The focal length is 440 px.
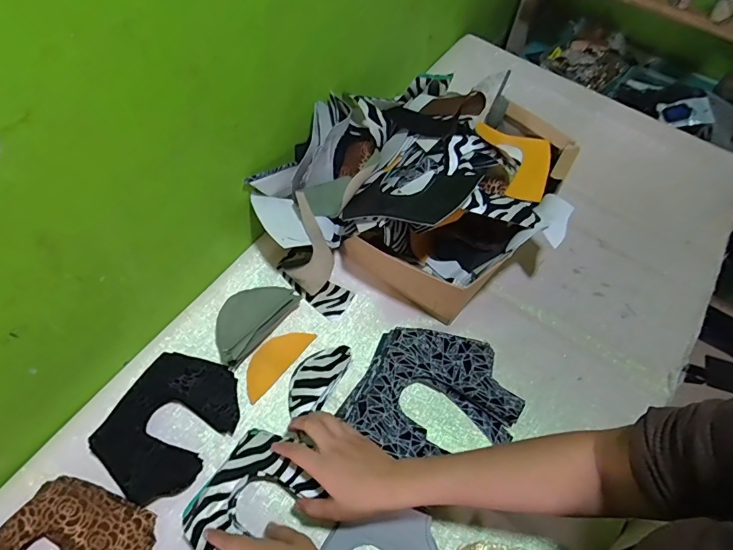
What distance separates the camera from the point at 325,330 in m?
0.603

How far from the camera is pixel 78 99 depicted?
1.126ft

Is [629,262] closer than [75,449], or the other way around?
[75,449]

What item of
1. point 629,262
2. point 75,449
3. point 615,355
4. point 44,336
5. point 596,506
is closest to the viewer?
point 596,506

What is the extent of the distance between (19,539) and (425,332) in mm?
492

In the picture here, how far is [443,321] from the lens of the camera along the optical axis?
61.6 centimetres

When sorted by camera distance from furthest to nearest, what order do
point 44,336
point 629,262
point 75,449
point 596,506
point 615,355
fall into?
point 629,262, point 615,355, point 75,449, point 44,336, point 596,506

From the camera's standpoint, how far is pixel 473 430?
55.2 cm

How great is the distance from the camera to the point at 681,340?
0.607m

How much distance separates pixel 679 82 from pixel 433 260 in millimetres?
796

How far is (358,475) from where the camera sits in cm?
43.9

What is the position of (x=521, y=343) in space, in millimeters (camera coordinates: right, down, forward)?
(216, 96, 614)

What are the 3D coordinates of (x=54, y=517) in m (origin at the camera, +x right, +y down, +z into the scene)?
(-0.329, 0.255, 0.466)

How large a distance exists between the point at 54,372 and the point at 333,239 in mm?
362

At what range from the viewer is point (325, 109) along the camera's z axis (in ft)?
2.036

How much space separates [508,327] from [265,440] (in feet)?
1.167

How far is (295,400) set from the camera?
55.0 centimetres

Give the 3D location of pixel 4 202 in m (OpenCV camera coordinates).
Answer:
(-0.279, -0.056, 0.341)

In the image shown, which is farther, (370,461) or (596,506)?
(370,461)

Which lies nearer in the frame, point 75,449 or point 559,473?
point 559,473

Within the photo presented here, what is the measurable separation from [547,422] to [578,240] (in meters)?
0.294

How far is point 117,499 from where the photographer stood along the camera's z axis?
1.589 feet

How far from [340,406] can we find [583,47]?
0.974 m
